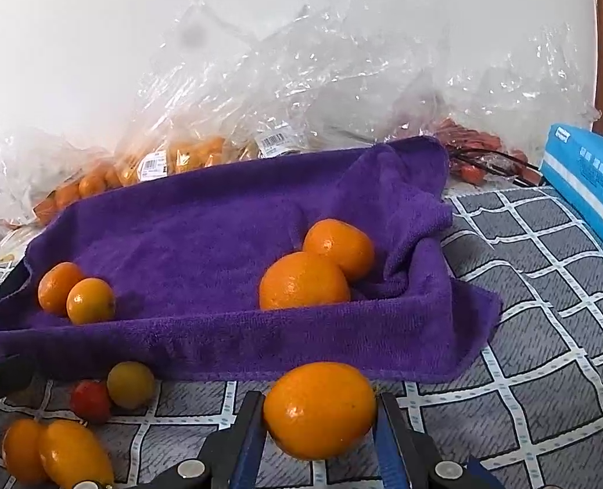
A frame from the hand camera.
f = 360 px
The distance from the camera to pixel 532,372 is 13.2 cm.
Pixel 287,365 lies at roughly 15.5 cm from the camera.
The estimated distance from pixel 111,372 to pixel 546,50 is 51.6 cm.
The distance from the camera to pixel 204,270 is 24.0 cm.
From the lens, pixel 276,26 is about 41.3 cm away.
The segment joining pixel 602,430 and pixel 532,372 has a length of 4.6 cm.
Depth-wise, of pixel 546,50 and pixel 111,372, the nearer is pixel 111,372.
From where the picture was taken, pixel 602,430 is about 9.2 cm away.
